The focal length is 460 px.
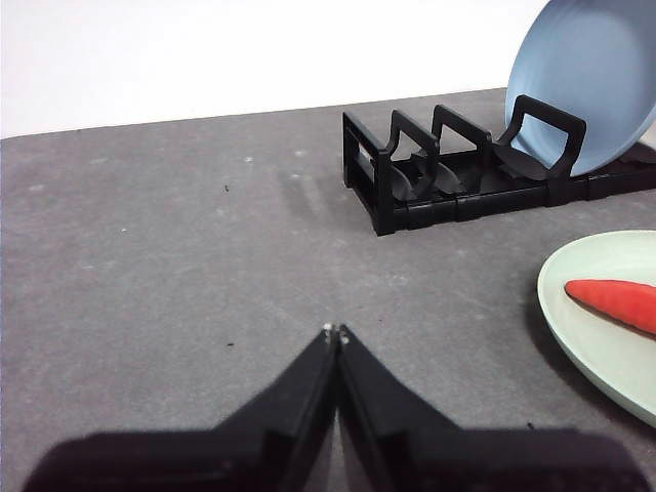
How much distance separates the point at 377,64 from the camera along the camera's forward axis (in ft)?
2.508

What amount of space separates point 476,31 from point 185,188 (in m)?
0.556

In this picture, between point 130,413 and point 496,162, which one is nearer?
point 130,413

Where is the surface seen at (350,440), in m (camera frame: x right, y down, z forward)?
(0.003, 0.041, 0.100)

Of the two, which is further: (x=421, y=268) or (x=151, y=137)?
(x=151, y=137)

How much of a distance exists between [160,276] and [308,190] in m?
0.189

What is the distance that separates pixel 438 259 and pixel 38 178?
18.52 inches

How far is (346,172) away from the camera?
50.2cm

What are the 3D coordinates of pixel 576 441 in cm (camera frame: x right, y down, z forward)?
(2.8, 2.3, 5.5)

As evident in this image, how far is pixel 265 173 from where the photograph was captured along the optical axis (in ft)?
1.783

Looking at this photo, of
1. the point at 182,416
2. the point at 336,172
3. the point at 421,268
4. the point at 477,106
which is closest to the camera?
the point at 182,416

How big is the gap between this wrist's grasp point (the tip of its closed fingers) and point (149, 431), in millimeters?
175

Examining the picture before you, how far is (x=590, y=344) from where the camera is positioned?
293 millimetres

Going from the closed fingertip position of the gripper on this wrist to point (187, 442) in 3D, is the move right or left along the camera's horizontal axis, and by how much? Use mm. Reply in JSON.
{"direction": "left", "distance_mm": 17}

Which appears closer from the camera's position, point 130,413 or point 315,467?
point 315,467

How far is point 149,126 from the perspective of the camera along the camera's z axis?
703 millimetres

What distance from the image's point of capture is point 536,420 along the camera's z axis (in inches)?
9.93

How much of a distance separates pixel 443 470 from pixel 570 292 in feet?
1.027

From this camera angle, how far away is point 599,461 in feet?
0.170

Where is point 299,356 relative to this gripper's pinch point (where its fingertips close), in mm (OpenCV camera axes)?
(-8, -1, -24)

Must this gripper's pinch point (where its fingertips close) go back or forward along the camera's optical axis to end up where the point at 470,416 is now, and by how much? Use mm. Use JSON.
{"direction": "forward", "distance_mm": 124}

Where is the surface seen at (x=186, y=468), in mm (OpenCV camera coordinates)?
(-16, 25, 52)

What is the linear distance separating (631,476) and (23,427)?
0.302 meters

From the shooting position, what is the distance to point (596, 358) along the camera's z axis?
0.284 metres

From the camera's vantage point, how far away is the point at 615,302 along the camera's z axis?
0.984 ft

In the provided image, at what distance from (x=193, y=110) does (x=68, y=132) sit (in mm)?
182

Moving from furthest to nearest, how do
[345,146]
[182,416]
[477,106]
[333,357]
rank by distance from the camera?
[477,106], [345,146], [182,416], [333,357]
